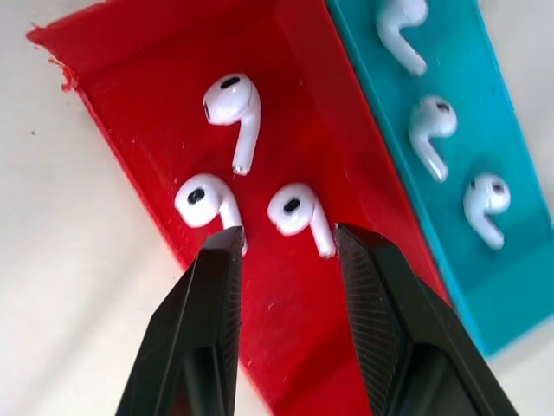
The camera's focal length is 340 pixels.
Operator: What's the depth of the surface at 41,374 in this frame? Reply in plain English.
Robot: It's roughly 14.4 cm from the lens.
Operator: What's the range from the camera to the surface at 437,97? Reply in plain English.
Robot: Its depth is about 13.7 cm.
Operator: Ranking the surface at 402,318 and the surface at 363,210 by distance from the camera, which comes out farther? Reply in plain English.
Robot: The more distant is the surface at 363,210.
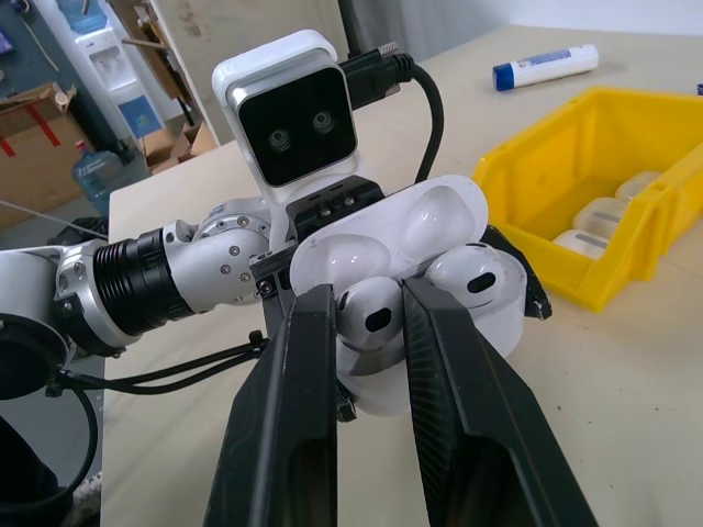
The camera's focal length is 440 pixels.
Operator: What's the depth of the surface at 519,167 in this frame? Reply in plain English.
Robot: It's roughly 33.0 cm from the lens.
Operator: What's the range from the camera to the surface at 366,377? Reply in plain English.
Robot: Its depth is about 10.3 cm.
Operator: Ranking the surface at 536,80 and the surface at 325,349 by distance from the camera, which comes out farther? Reply in plain English.
Robot: The more distant is the surface at 536,80.
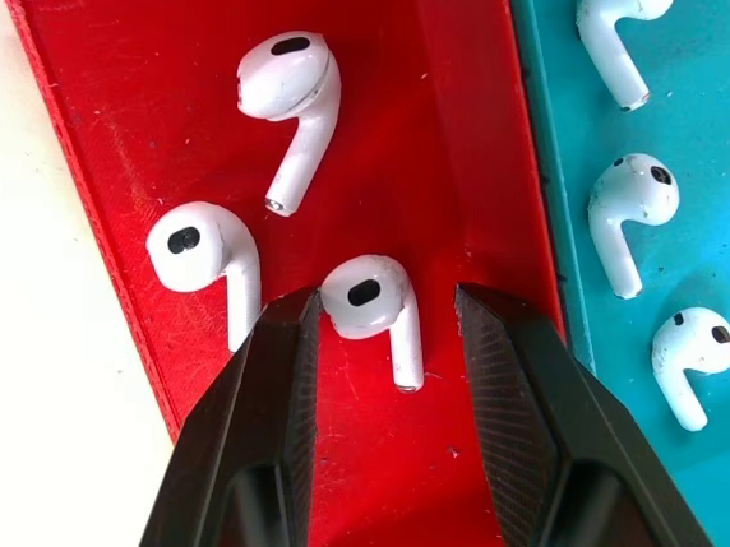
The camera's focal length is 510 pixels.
Operator: What's the depth of the surface at 24,398 in this frame? Reply in plain English.
Robot: It's roughly 11.5 cm from the lens.
Operator: What's the range from the camera to the surface at 68,342? Reply in plain English.
Robot: Its depth is about 11.4 cm.
Operator: Ranking the surface at 211,297 and the surface at 656,486 by distance from the camera, which comes out farther? Reply in plain English.
Robot: The more distant is the surface at 211,297.
